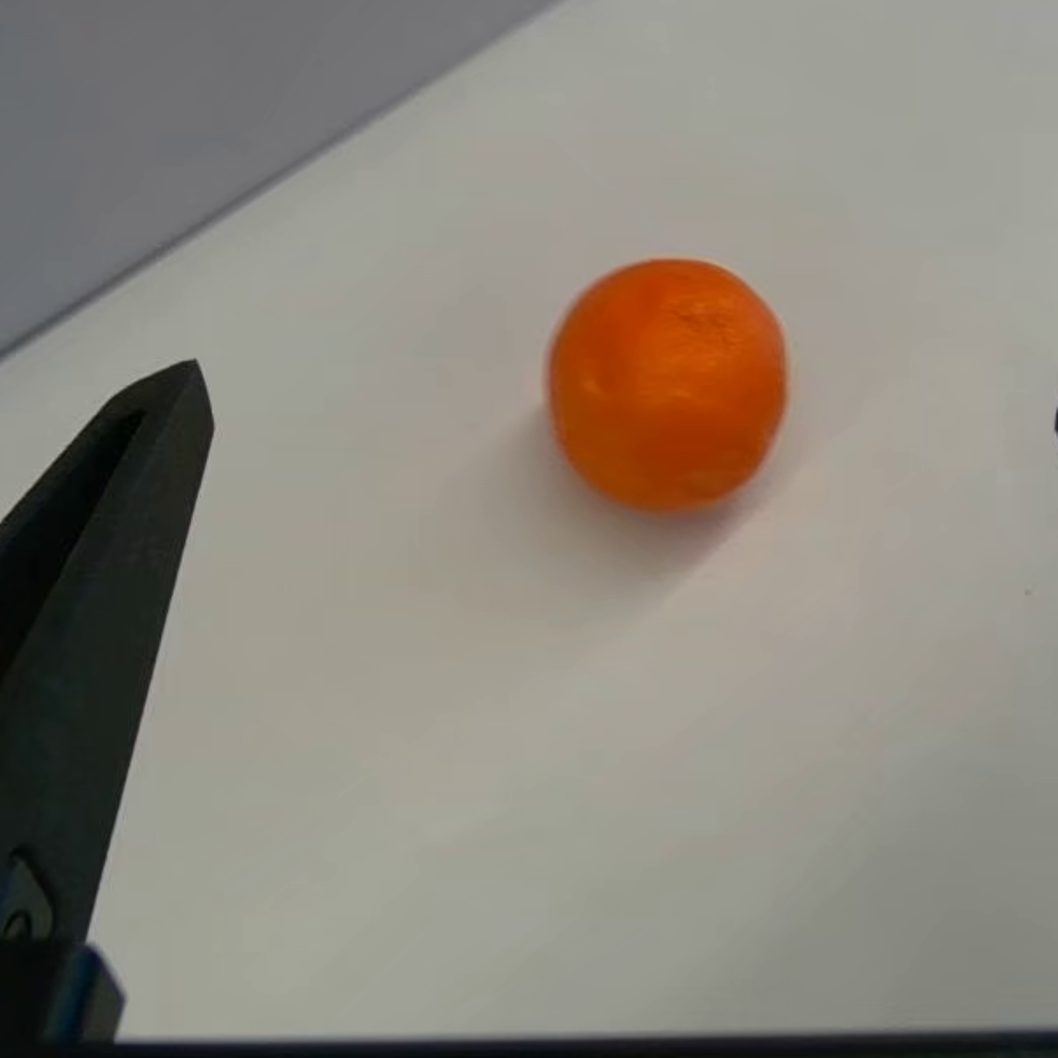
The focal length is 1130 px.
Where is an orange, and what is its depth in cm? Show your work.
Pixel: (668, 384)
Edges: (665, 258), (665, 514)
Span in the image = 514 - 258 = 256 px
Actual span ≈ 7.6 cm
Depth = focal length × actual span / span in the image = 1130 × 7.6 / 256 = 33.5 cm
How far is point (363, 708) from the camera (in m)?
0.35
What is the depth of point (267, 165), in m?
0.44
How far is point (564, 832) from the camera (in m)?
0.34
